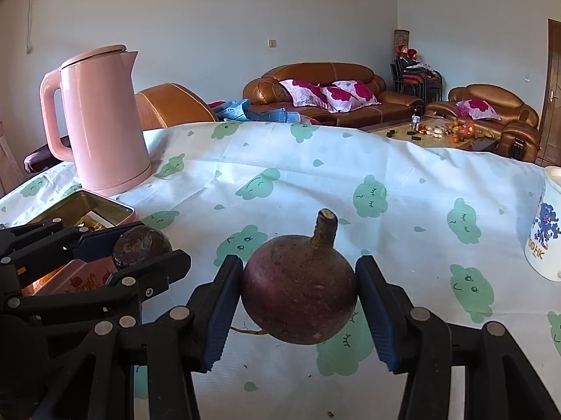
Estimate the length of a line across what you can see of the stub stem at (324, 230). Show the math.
True size: about 1.5 cm
Edges: (320, 247), (329, 210)
Size in pixels = sqrt((329 - 320)^2 + (247 - 210)^2) = 38 px
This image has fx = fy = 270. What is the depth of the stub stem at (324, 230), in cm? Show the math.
Distance from the camera = focal length * true size / size in pixels = 270 * 1.5 / 38 = 10.7 cm
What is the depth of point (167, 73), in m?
2.093
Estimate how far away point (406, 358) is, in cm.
6.1
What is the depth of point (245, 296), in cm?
10.3
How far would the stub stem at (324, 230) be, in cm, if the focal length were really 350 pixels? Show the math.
Distance from the camera = focal length * true size / size in pixels = 350 * 1.5 / 38 = 13.8 cm
